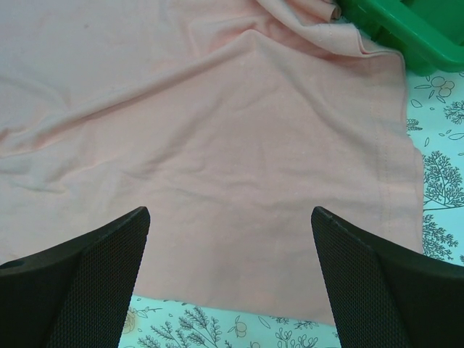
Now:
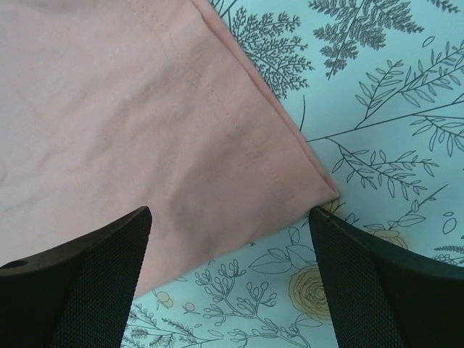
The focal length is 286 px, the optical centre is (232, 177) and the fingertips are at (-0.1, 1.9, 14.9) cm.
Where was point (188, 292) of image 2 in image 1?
[263, 336]
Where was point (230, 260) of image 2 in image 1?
[313, 336]
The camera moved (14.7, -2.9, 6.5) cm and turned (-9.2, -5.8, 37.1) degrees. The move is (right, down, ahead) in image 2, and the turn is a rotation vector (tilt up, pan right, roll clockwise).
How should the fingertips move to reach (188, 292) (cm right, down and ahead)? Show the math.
In image 1: (263, 336)
Lens distortion: small
With the camera's turn undone = (263, 336) rotated by (9.2, 5.8, -37.1) degrees = (361, 230)
Parallax in x = 361 - 188 = 173 px
Pixels from centre = 361 - 232 = 129 px
Depth = (focal length * move right - pixels from centre * move ahead) / parallax = (286 * 14.7 - 129 * 6.5) / 173 = (4204.2 - 838.5) / 173 = 3365.7 / 173 = 19.5 cm
Right of the camera = (x - centre x) * depth / focal length = (188 - 232) * 19.5 / 286 = -3.0 cm
Down from the camera = (y - centre y) * depth / focal length = (292 - 177) * 19.5 / 286 = 7.8 cm
Offset = (right, down, depth) - fingertips = (-3.0, 7.8, 19.5) - (-0.1, 1.9, 14.9) = (-2.9, 5.9, 4.6) cm
Between the fingers? no
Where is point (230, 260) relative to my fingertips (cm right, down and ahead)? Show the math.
In image 1: (313, 336)
Lens distortion: small
With the camera's turn undone = (313, 336) rotated by (9.2, 5.8, -37.1) degrees = (404, 202)
Parallax in x = 404 - 230 = 174 px
Pixels from centre = 404 - 232 = 172 px
Depth = (focal length * move right - pixels from centre * move ahead) / parallax = (286 * 14.7 - 172 * 6.5) / 174 = (4204.2 - 1118) / 174 = 3086.2 / 174 = 17.7 cm
Right of the camera = (x - centre x) * depth / focal length = (230 - 232) * 17.7 / 286 = -0.1 cm
Down from the camera = (y - centre y) * depth / focal length = (260 - 177) * 17.7 / 286 = 5.1 cm
Offset = (right, down, depth) - fingertips = (-0.1, 5.1, 17.7) - (-0.1, 1.9, 14.9) = (0.0, 3.2, 2.8) cm
Between the fingers? no
